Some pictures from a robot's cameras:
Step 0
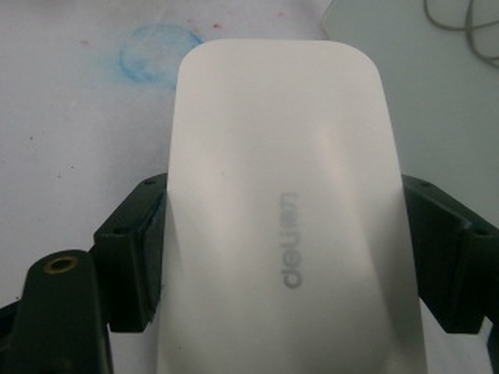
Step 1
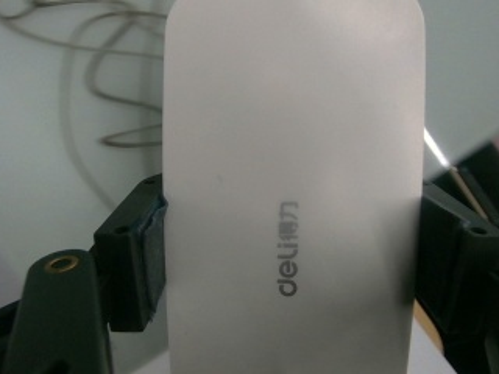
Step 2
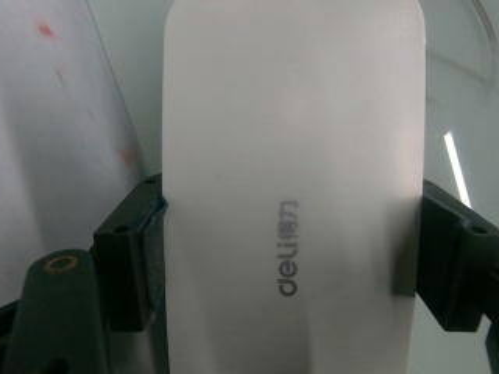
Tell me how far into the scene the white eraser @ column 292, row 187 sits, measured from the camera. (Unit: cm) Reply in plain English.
Somewhere near 8.1 cm.
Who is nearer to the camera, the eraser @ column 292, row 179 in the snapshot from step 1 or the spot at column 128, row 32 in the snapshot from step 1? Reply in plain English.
The eraser @ column 292, row 179 in the snapshot from step 1.
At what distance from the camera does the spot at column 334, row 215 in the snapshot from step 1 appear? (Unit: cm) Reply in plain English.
Roughly 8.0 cm.
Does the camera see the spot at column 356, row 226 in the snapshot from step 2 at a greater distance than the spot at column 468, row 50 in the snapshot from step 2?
no
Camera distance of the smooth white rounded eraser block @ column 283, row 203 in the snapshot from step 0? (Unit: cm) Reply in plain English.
About 8.5 cm.
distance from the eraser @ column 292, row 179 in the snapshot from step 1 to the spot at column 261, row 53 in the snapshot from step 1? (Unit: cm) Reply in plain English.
3.0 cm or so.
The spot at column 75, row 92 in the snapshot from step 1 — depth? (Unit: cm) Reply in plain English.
About 11.6 cm from the camera.
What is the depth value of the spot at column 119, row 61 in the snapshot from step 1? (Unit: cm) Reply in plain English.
11.3 cm or so.
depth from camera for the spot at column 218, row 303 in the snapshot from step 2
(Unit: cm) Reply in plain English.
Close to 8.5 cm.
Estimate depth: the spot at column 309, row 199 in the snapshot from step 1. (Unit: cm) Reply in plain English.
It's 8.0 cm away.
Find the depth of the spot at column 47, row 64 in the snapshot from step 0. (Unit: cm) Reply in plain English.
Looks like 16.7 cm.
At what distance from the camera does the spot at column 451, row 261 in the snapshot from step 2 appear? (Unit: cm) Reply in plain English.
Roughly 7.4 cm from the viewpoint.
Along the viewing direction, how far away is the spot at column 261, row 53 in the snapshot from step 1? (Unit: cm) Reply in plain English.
Its depth is about 7.8 cm.
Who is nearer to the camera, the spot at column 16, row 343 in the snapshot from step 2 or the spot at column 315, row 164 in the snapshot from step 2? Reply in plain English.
Closer: the spot at column 16, row 343 in the snapshot from step 2
